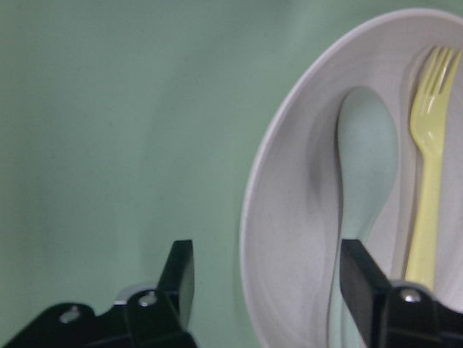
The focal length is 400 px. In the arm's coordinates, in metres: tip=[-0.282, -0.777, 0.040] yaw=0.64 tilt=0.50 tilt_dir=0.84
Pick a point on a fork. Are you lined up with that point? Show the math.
Fork: pixel (425, 210)
Where the gripper would land: (240, 246)
Offset right in the image ≈ 0.114 m
Offset up in the image ≈ 0.005 m
Image right, in the arm's axes = (cos(yaw), sin(yaw)) = (cos(0.64), sin(0.64)) = (0.802, 0.597)
Image up, in the arm's axes = (-sin(yaw), cos(yaw)) = (-0.597, 0.802)
Move = offset right · image right + offset up · image up = 0.114 · (0.802, 0.597) + 0.005 · (-0.597, 0.802) = (0.088, 0.072) m
Goal = tip + move = (-0.282, -0.777) + (0.088, 0.072) = (-0.194, -0.705) m
Length of the move = √(0.088² + 0.072²) = 0.114 m
Lined up (within 0.02 m)? 0.114 ≥ 0.02, so no
